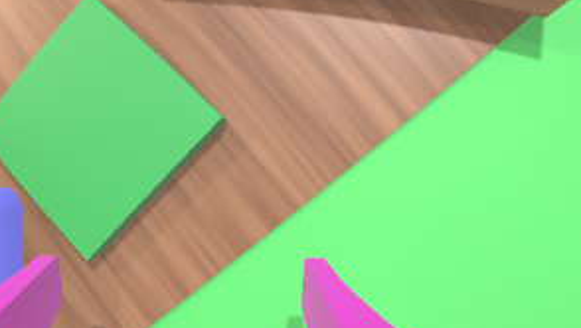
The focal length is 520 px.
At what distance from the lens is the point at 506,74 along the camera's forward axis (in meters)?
0.187

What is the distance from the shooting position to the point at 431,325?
0.613 ft

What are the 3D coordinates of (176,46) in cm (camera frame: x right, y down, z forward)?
(-4.3, -4.6, 19.5)

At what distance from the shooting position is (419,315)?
0.187 metres

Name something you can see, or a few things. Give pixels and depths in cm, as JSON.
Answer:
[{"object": "tile", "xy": [97, 125], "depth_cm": 18.7}]

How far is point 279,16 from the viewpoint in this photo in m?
0.193

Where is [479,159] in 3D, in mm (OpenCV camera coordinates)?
(71, -3, 187)

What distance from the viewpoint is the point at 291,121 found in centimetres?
19.1

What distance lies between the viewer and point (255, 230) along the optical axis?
0.627 ft

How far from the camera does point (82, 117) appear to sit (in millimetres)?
187

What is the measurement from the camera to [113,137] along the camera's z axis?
186mm
